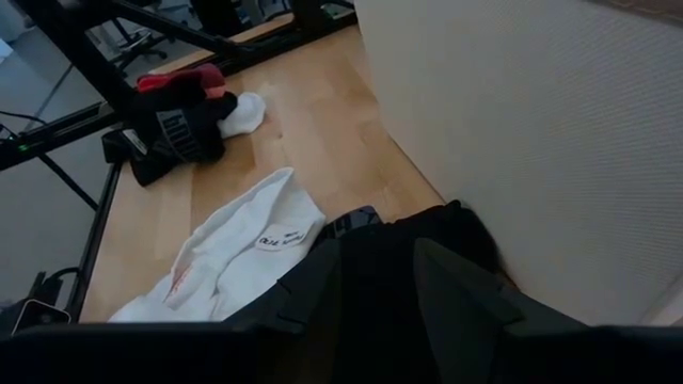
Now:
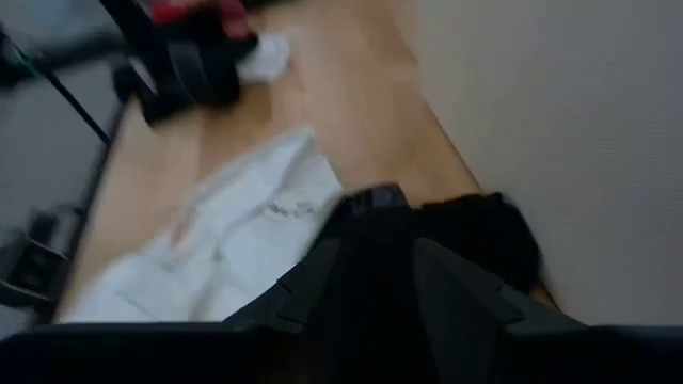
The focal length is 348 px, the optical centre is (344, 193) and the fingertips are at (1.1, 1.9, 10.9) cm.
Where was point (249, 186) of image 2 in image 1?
[239, 224]
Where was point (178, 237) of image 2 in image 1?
[178, 278]
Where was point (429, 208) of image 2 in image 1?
[401, 221]
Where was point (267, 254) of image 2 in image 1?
[261, 281]
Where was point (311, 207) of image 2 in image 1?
[298, 236]
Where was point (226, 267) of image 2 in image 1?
[226, 299]
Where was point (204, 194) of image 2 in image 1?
[199, 237]
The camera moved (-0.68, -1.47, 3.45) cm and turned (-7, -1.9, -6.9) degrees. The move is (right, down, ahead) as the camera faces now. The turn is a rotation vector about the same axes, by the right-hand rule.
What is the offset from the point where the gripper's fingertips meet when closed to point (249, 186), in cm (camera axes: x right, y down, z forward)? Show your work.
Match in image 1: (239, 224)
Lens distortion: small
With the camera's turn undone = (239, 224) rotated by (7, 1.9, 6.9) degrees = (251, 169)
Disparity in y = 169 − 186 = -17 px
Pixels from centre = 169 − 193 = -24 px
Depth = (focal length × move down − pixels from centre × move ahead) ÷ disparity = (348 × (-1.47) − (-24) × 3.45) ÷ (-17) = (-511.56 − (-82.8)) ÷ (-17) = -428.76 ÷ (-17) = 25.2 cm
Right of the camera = (x − centre x) × depth ÷ focal length = (249 − 344) × 25.2 ÷ 348 = -6.9 cm
Down from the camera = (y − centre y) × depth ÷ focal length = (186 − 193) × 25.2 ÷ 348 = -0.5 cm
From the fingertips = (right, down, depth) − fingertips = (-6.9, -0.5, 25.2) − (1.1, 1.9, 10.9) = (-8.0, -2.4, 14.3) cm
If I closed now, would that point be between the fingertips? no
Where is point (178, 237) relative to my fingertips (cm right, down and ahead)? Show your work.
Match in image 1: (178, 278)
Lens distortion: small
With the camera's turn undone = (178, 278) rotated by (7, 1.9, 6.9) degrees = (189, 214)
Disparity in y = 214 − 237 = -23 px
Pixels from centre = 214 − 193 = 21 px
Depth = (focal length × move down − pixels from centre × move ahead) ÷ disparity = (348 × (-1.47) − 21 × 3.45) ÷ (-23) = (-511.56 − 72.45) ÷ (-23) = -584.01 ÷ (-23) = 25.4 cm
Right of the camera = (x − centre x) × depth ÷ focal length = (178 − 344) × 25.4 ÷ 348 = -12.1 cm
Down from the camera = (y − centre y) × depth ÷ focal length = (237 − 193) × 25.4 ÷ 348 = 3.2 cm
From the fingertips = (right, down, depth) − fingertips = (-12.1, 3.2, 25.4) − (1.1, 1.9, 10.9) = (-13.2, 1.3, 14.5) cm
If I closed now, would that point be between the fingertips? no
